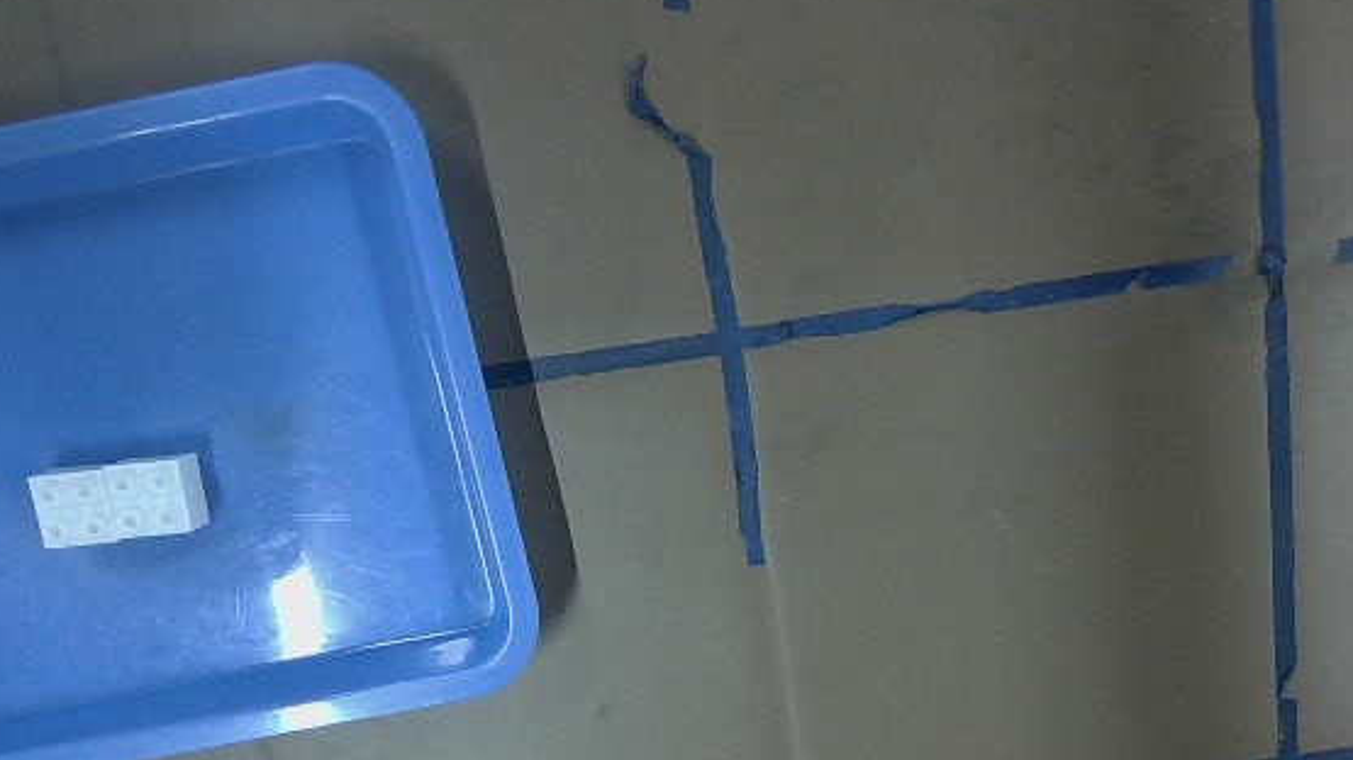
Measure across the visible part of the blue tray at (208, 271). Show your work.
Real size: about 26.4 cm
Edges: (135, 104), (256, 735)
Size in pixels = sqrt((256 - 135)^2 + (735 - 104)^2) = 642 px
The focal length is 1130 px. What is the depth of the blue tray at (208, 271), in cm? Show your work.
Depth = focal length * real size / size in pixels = 1130 * 26.4 / 642 = 46.5 cm
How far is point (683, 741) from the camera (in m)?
0.535
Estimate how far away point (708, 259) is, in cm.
48.3
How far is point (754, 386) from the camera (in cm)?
49.7
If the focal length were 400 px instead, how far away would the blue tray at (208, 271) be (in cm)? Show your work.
Depth = focal length * real size / size in pixels = 400 * 26.4 / 642 = 16.4 cm
